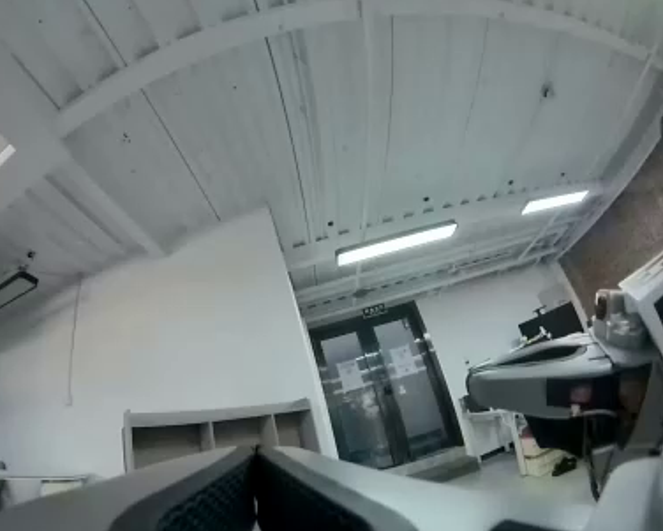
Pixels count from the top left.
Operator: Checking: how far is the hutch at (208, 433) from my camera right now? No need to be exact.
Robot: 0.8 m
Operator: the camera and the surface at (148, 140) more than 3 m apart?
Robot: no
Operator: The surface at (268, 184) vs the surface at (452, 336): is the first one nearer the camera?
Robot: yes
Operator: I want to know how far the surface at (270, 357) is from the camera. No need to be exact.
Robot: 1.4 m
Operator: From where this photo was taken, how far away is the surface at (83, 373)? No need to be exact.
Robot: 1.3 m
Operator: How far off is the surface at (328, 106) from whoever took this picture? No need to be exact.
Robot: 1.7 m
